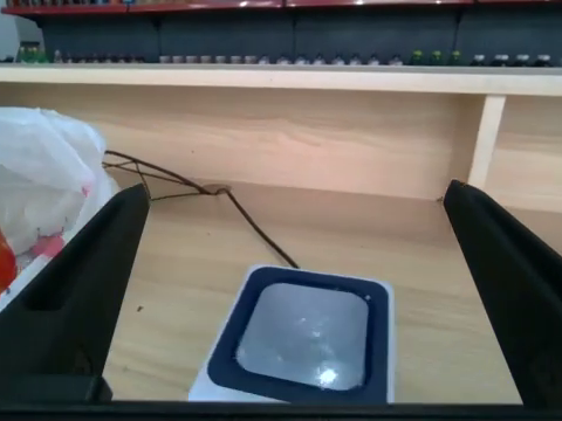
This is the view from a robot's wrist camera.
* **the point at column 488, row 150 depth:** 39.4 cm
* **the point at column 303, row 198 distance from viewpoint:** 53.8 cm
* **distance camera to the bag near column 40, row 152:** 38.6 cm
* **more remote of the point at column 5, row 261 and the point at column 388, row 191:** the point at column 388, row 191
* **the point at column 224, row 111 distance to camera:** 55.7 cm
* **the point at column 307, row 359 camera depth:** 19.6 cm
* **the point at column 301, row 165 depth (from camera):** 56.3 cm
